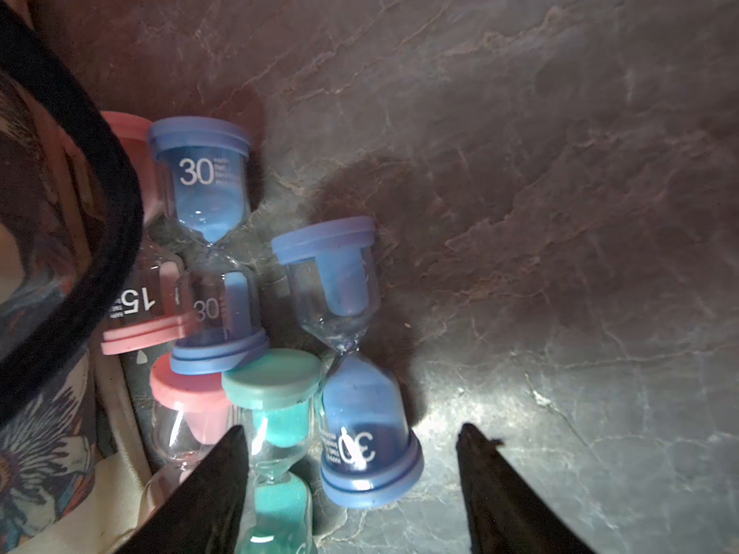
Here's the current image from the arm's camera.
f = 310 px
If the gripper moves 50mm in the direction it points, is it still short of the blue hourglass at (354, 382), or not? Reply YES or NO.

NO

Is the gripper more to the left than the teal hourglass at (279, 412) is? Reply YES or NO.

NO

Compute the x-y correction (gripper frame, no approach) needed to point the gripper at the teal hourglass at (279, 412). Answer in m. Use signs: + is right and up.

[-0.030, -0.022]

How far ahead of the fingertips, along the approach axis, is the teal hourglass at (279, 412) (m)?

0.031

